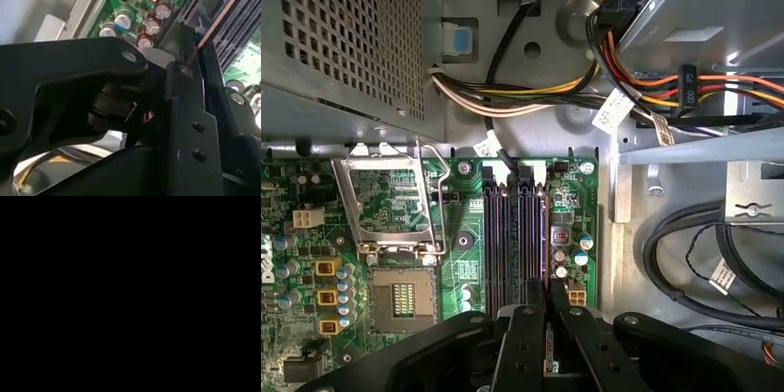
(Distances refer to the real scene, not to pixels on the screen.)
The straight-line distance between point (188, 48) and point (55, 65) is 6 centimetres.
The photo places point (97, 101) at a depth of 11 centimetres.
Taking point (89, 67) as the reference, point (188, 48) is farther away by 4 centimetres.
